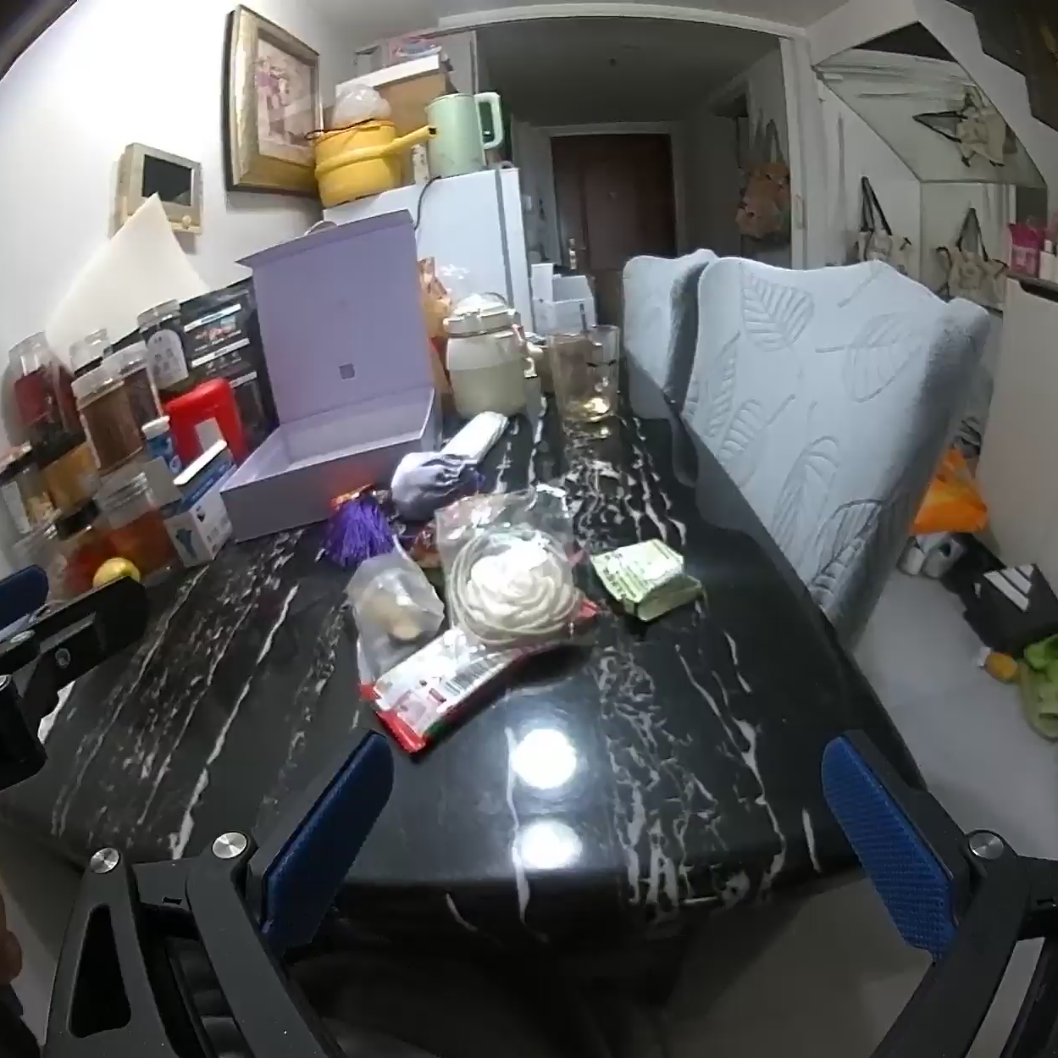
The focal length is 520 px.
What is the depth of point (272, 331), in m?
0.52
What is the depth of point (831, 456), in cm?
38.7
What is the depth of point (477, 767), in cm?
22.7
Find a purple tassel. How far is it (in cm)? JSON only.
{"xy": [357, 529], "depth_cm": 38.3}
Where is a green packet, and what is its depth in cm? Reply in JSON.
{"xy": [645, 575], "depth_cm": 32.0}
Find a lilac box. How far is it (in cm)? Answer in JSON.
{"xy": [339, 296], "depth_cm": 52.1}
